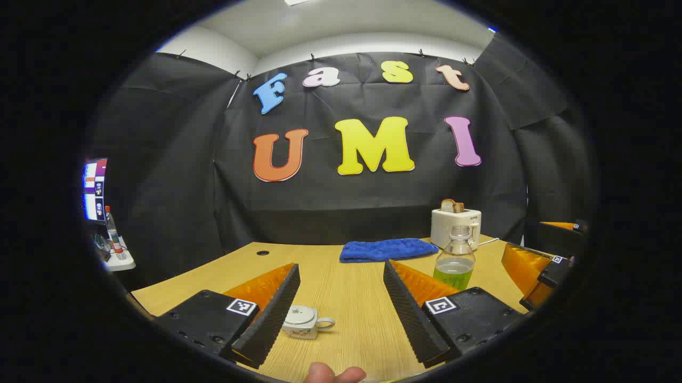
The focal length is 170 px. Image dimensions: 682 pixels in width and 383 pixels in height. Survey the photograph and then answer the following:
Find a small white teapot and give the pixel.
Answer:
[305, 322]

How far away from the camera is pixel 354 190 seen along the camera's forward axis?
2.272 ft

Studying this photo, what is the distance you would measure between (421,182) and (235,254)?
2.759 feet

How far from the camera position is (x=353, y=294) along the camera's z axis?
31.8 centimetres

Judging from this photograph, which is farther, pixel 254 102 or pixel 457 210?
pixel 254 102

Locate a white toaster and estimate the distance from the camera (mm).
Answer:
(455,219), 421 mm

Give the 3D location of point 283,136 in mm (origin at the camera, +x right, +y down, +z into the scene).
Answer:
(-285, -333, 774)

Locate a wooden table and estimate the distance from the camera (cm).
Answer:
(351,297), 30.7 cm

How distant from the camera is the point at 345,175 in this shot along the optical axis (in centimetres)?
70.5

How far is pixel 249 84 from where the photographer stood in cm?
82.7

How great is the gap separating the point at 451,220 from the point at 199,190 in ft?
3.655

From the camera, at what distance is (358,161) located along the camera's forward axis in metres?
0.699

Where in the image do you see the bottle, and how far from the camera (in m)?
[454,258], 0.156 m

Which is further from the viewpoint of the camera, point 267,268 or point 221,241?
point 221,241

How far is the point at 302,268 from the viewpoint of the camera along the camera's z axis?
1.554 ft

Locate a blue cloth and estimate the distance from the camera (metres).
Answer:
[388,250], 0.529 metres

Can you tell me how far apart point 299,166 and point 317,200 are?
0.194 m

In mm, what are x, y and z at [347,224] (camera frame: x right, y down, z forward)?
(31, 134, 690)

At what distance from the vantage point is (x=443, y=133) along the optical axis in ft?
2.100

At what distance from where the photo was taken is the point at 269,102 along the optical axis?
0.806 metres

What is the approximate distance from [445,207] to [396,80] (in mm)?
785
